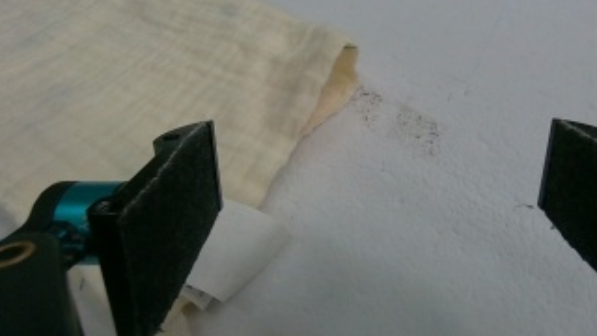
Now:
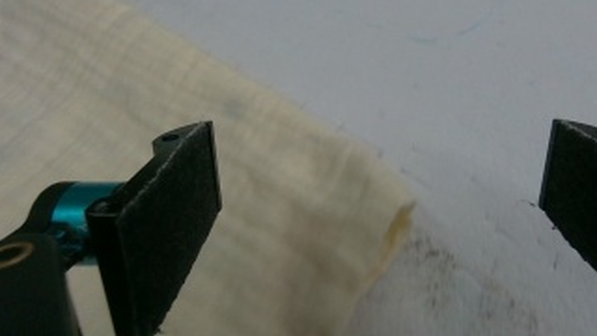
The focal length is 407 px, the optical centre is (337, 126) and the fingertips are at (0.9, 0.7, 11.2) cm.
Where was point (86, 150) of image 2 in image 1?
[105, 39]
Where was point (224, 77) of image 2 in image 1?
out of view
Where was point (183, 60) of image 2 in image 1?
out of view
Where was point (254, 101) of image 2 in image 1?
[243, 3]
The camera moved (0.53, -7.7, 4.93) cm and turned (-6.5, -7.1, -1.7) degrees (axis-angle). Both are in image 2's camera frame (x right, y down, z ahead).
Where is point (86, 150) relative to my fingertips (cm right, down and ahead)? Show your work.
In image 1: (105, 39)
Lens distortion: small
Corrected for the turn = (105, 39) rotated by (6.5, 7.1, 1.7) degrees = (165, -10)
Disparity in y = -10 - 150 = -160 px
Pixels from centre = -10 - 126 = -136 px
Depth = (focal length * move down - pixels from centre * move ahead) / disparity = (407 * (-7.7) - (-136) * 4.93) / (-160) = (-3133.9 - (-670.48)) / (-160) = -2463.42 / (-160) = 15.4 cm
Right of the camera = (x - centre x) * depth / focal length = (86 - 337) * 15.4 / 407 = -9.5 cm
Down from the camera = (y - centre y) * depth / focal length = (150 - 126) * 15.4 / 407 = 0.9 cm
From the fingertips = (right, down, depth) - fingertips = (-9.5, 0.9, 15.4) - (0.9, 0.7, 11.2) = (-10.4, 0.2, 4.2) cm
Would the fingertips close on that exact spot? no
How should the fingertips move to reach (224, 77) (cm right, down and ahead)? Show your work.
In image 1: out of view, so can't triangulate
Depth: about 17.5 cm
Right of the camera = (x - centre x) * depth / focal length = (224 - 337) * 17.5 / 407 = -4.9 cm
Down from the camera = (y - centre y) * depth / focal length = (77 - 126) * 17.5 / 407 = -2.1 cm
From the fingertips = (right, down, depth) - fingertips = (-4.9, -2.1, 17.5) - (0.9, 0.7, 11.2) = (-5.8, -2.8, 6.3) cm
Would the fingertips close on that exact spot? no
